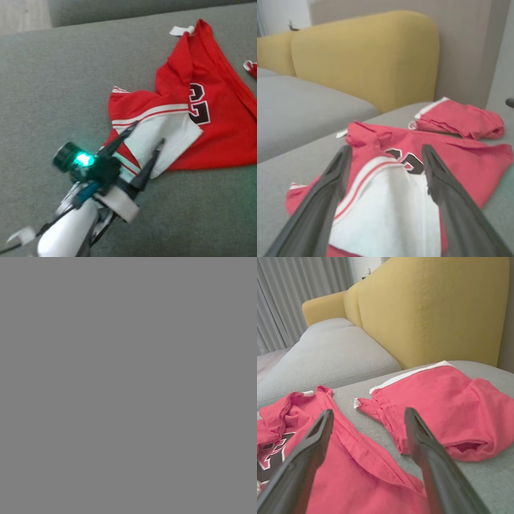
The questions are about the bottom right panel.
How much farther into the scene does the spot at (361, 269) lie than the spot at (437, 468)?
Looks like 2307 millimetres.
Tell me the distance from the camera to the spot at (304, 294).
About 3076 millimetres from the camera.
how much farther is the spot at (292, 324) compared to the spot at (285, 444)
Depth difference is 2955 millimetres.
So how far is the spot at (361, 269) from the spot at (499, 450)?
It comes to 2742 millimetres.
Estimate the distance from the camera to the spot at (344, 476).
Approximately 173 millimetres.
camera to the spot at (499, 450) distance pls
The depth is 182 millimetres.
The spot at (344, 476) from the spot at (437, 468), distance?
It's about 134 millimetres.
